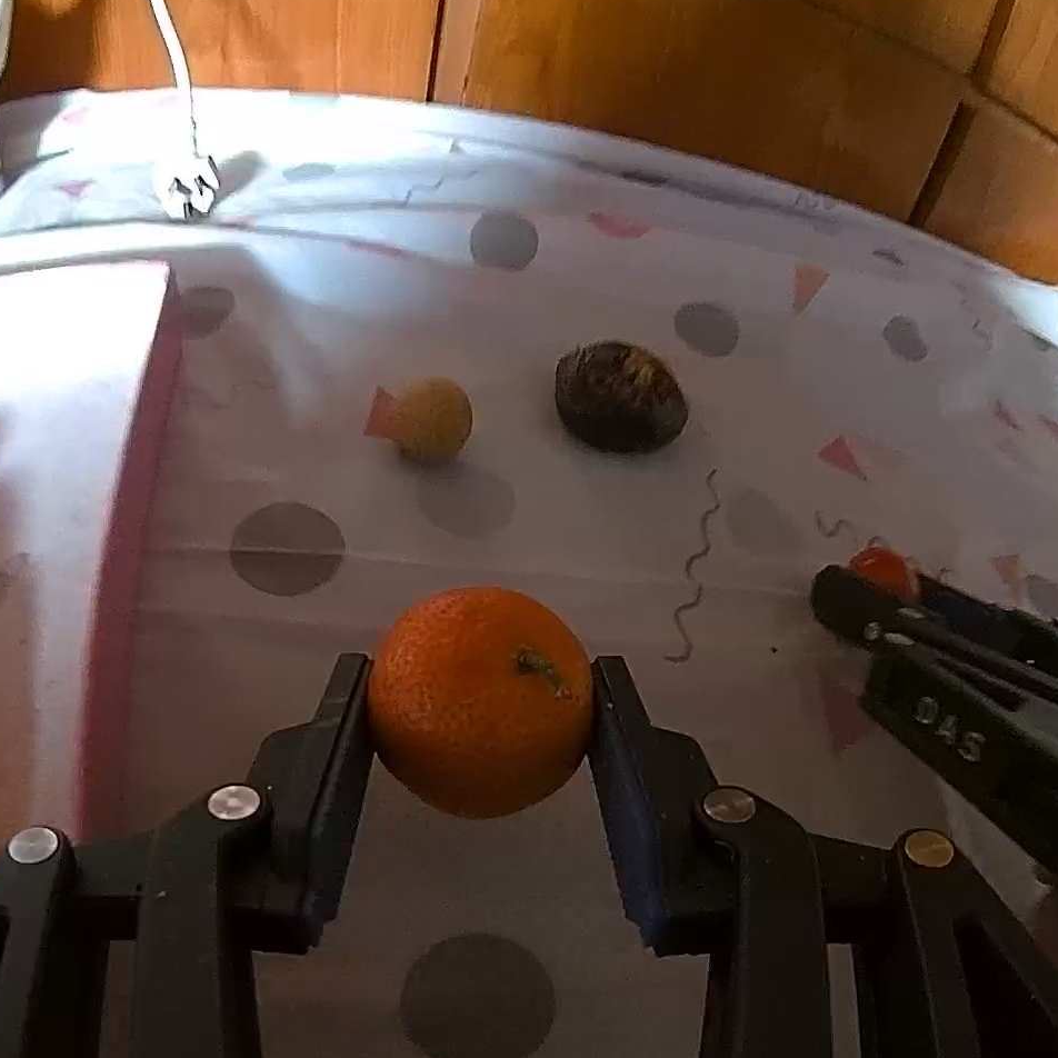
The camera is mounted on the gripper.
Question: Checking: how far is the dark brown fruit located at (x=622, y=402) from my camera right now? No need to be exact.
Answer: That's 22 cm.

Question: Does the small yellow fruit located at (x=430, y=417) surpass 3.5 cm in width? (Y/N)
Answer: N

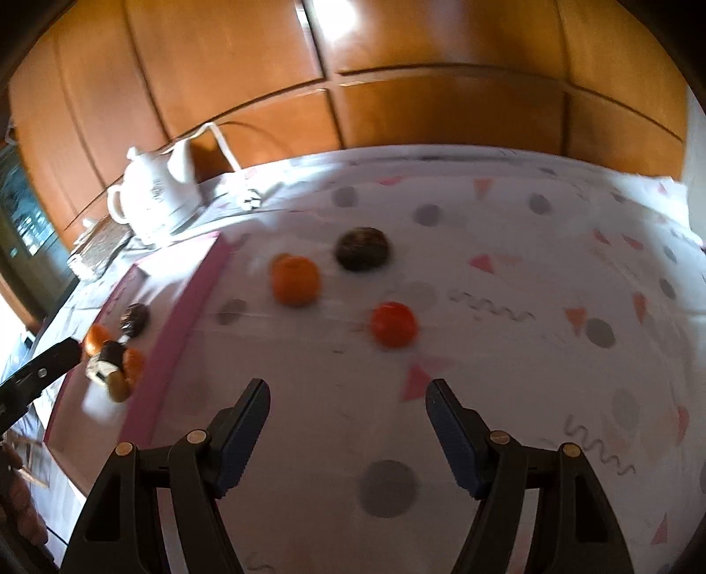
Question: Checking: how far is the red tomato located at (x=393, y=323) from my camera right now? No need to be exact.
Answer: That's 16 cm.

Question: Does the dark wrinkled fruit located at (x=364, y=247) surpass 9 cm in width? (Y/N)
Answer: N

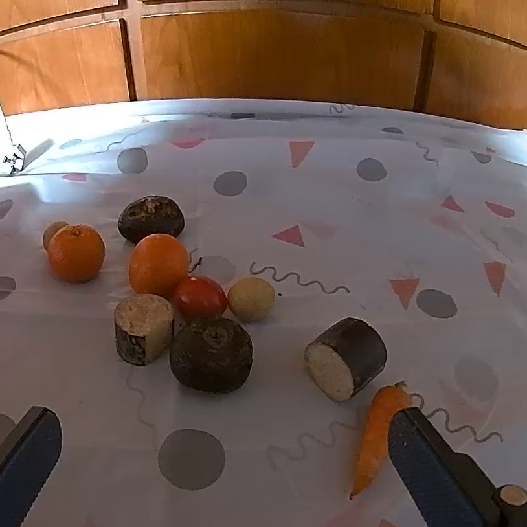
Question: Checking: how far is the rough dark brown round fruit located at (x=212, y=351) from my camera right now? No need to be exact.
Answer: That's 19 cm.

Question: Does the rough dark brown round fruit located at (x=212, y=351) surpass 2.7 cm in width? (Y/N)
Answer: Y

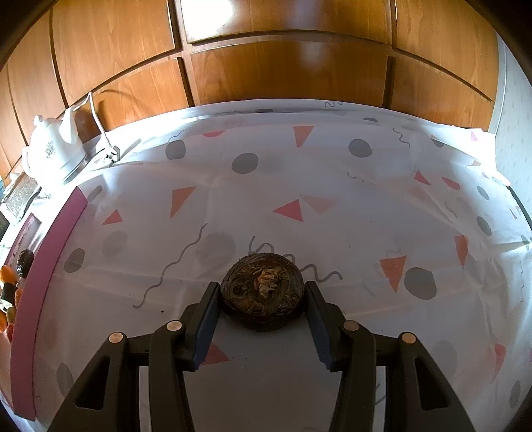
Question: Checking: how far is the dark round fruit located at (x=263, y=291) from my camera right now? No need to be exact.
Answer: That's 10 cm.

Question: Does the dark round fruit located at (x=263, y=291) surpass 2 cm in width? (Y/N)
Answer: Y

